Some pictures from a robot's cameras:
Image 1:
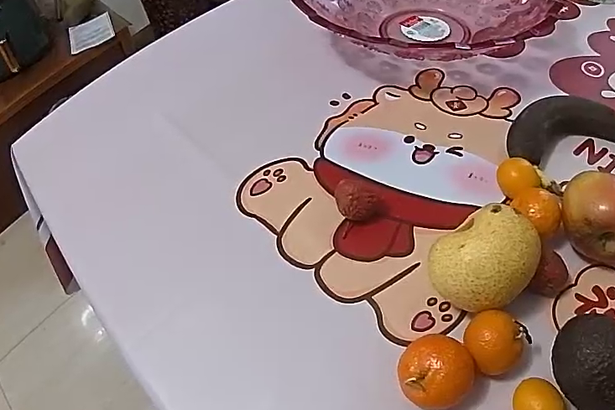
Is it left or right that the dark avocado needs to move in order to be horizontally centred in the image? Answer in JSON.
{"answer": "left"}
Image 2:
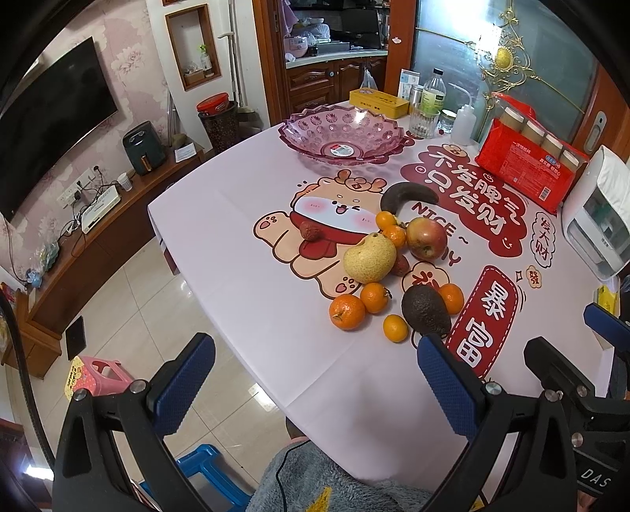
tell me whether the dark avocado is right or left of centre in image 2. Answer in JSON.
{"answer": "right"}
